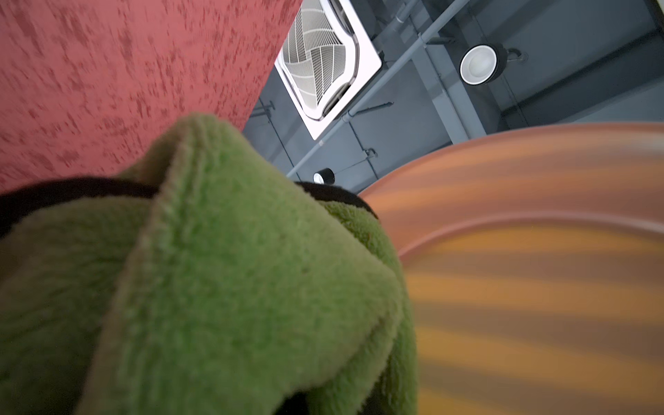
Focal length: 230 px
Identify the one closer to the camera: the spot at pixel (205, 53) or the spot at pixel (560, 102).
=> spot at pixel (205, 53)
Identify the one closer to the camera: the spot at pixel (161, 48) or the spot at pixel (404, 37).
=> spot at pixel (161, 48)
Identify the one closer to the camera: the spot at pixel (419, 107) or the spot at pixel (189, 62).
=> spot at pixel (189, 62)
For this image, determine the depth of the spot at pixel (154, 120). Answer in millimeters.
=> 467
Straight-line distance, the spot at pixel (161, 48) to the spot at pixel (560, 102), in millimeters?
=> 2280
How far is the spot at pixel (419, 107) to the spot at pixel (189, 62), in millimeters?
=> 2240
